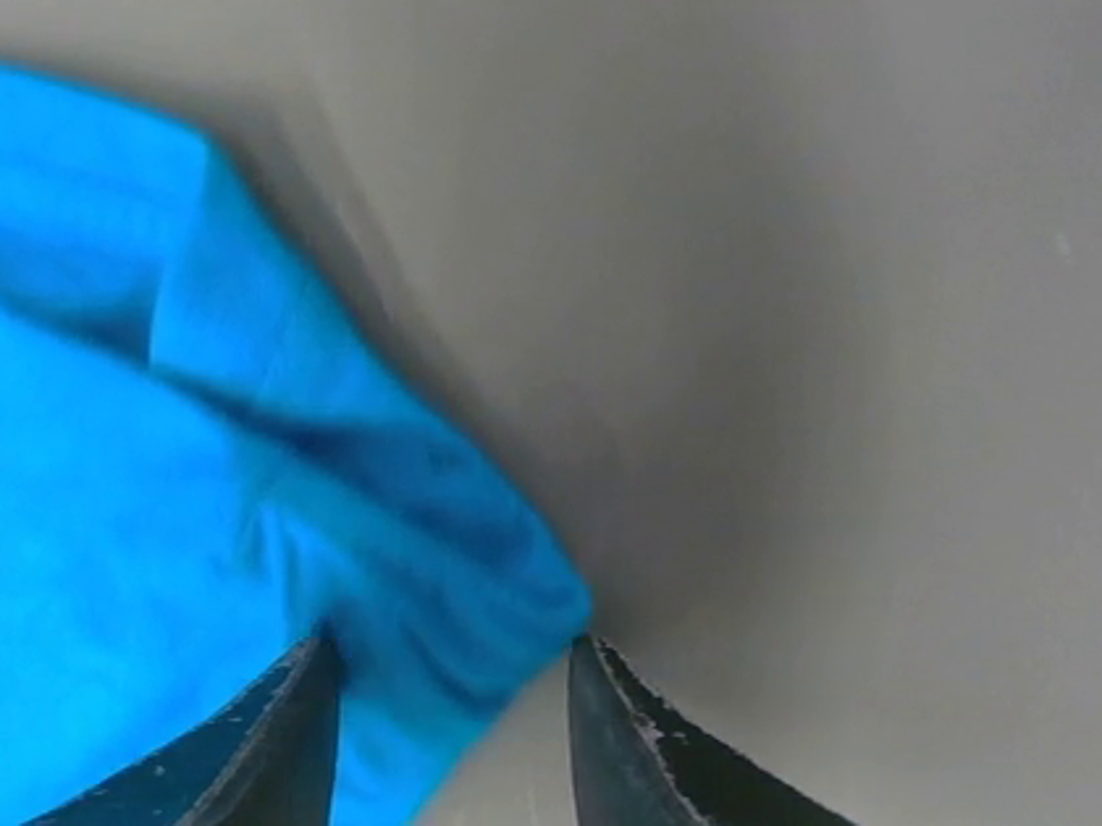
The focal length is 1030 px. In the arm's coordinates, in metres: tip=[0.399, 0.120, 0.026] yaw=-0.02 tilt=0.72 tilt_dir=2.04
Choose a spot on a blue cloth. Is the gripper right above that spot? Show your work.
Blue cloth: at (19, 452)
Spot straight below the gripper: (460, 651)
Error right in the picture ≈ -0.077 m
Error up in the picture ≈ 0.025 m
Picture right, in the arm's axes = (cos(yaw), sin(yaw)) = (cos(-0.02), sin(-0.02)) = (1.000, -0.020)
Picture up, in the arm's axes = (-sin(yaw), cos(yaw)) = (0.020, 1.000)
Move = error right · picture right + error up · picture up = -0.077 · (1.000, -0.020) + 0.025 · (0.020, 1.000) = (-0.076, 0.027) m
Goal = tip + move = (0.399, 0.120) + (-0.076, 0.027) = (0.323, 0.147) m
Distance to move = √((-0.076)² + 0.027²) = 0.081 m
Lined up (within 0.02 m)? 0.081 ≥ 0.02, so no
